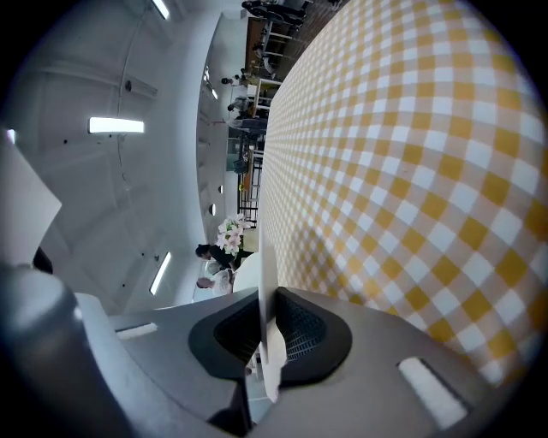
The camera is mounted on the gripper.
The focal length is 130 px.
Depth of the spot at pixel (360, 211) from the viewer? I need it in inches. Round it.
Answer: 4 inches.
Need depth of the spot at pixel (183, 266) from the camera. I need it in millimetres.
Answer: 3681 millimetres.
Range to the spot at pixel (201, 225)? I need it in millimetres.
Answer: 3716 millimetres.
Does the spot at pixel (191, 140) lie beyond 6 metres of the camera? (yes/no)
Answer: No.
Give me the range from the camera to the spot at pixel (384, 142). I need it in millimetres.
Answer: 68 millimetres.
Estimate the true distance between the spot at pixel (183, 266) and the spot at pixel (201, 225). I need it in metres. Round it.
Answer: 1.61 metres.
